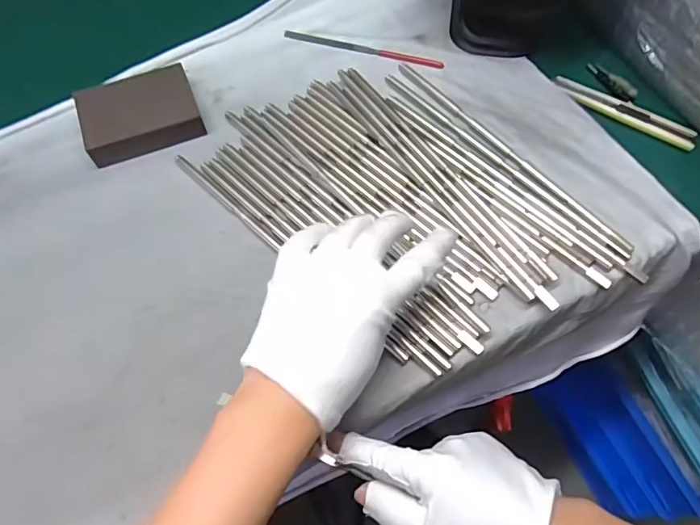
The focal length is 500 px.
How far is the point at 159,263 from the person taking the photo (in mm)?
383

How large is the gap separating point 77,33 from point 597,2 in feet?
2.879

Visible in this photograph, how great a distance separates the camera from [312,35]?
491mm

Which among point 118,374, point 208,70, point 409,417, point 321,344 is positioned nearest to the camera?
point 321,344

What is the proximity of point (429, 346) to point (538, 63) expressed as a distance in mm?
293

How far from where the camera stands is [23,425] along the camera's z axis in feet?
1.118

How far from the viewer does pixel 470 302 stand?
36.1 cm

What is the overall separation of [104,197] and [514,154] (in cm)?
34.2

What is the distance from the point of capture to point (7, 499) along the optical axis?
1.066 feet

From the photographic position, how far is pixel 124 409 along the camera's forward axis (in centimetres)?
34.2

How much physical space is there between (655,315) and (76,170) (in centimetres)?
65.3

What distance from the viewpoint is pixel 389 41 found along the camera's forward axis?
0.481 meters

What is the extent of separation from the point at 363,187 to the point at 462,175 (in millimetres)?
80

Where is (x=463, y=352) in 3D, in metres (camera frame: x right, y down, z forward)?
(0.079, 0.063, 0.347)

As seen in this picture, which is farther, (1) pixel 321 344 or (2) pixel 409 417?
(2) pixel 409 417

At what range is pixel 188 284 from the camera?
0.377 m

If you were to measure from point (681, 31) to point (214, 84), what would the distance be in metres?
0.397

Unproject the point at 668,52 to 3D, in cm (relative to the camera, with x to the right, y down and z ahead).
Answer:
(26.6, -17.5, 41.7)

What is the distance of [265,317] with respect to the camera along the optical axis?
29.0cm

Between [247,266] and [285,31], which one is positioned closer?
[247,266]

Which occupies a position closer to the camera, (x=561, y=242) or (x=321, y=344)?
(x=321, y=344)

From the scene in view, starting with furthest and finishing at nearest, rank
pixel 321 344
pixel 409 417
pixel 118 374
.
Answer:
pixel 409 417 > pixel 118 374 > pixel 321 344

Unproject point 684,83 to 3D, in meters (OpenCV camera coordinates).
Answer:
(0.279, -0.149, 0.416)
